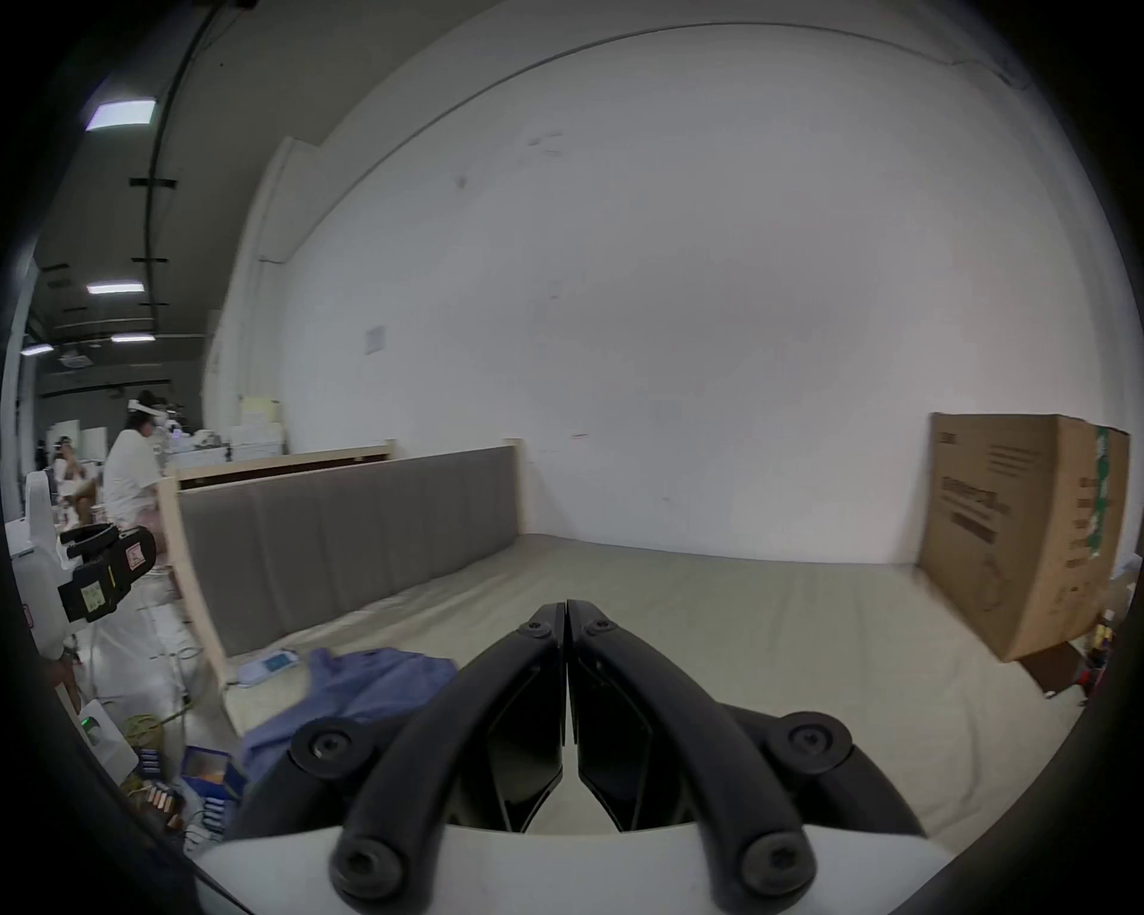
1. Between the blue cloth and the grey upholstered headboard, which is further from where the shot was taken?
the grey upholstered headboard
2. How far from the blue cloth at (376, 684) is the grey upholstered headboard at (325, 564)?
0.336 m
